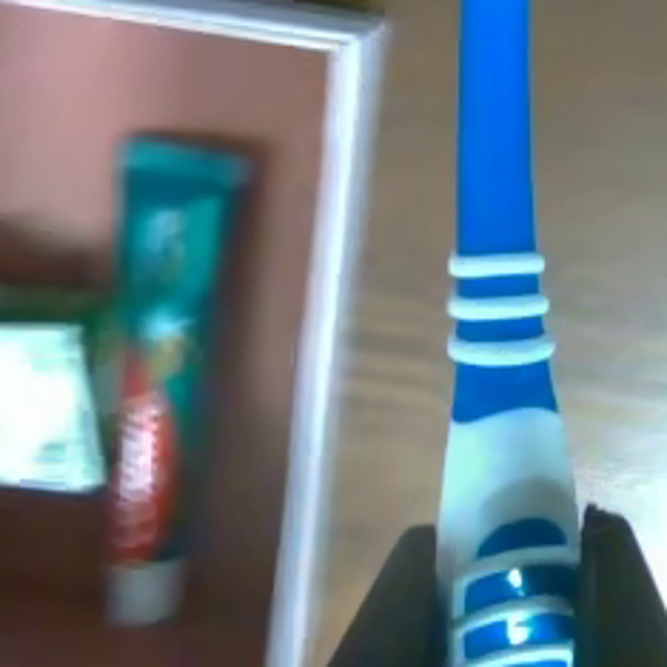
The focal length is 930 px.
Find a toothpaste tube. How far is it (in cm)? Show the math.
Pixel: (181, 181)
Edge pixels: (149, 622), (185, 147)
Span in the image = √((185 - 149)² + (622 - 147)²) = 476 px
Physical span ≈ 14.2 cm
Depth = focal length · physical span / span in the image = 930 · 14.2 / 476 = 27.7 cm
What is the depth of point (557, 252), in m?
0.272
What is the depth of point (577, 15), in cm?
25.5
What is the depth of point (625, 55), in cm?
25.8
